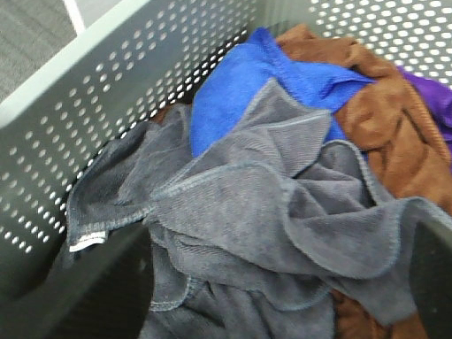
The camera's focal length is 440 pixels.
<question>The small white tag at [87, 241] won't move. To reach it, does the grey perforated basket at [107, 96] go up or down in the image?</question>
<answer>down</answer>
<question>Moving the blue cloth at [234, 88] toward the brown cloth at [398, 123]: is that a move to the left or to the right in this view?</question>
<answer>right</answer>
<question>Hey, are your fingertips off to the left of the small white tag at [87, 241]?</question>
<answer>No.</answer>
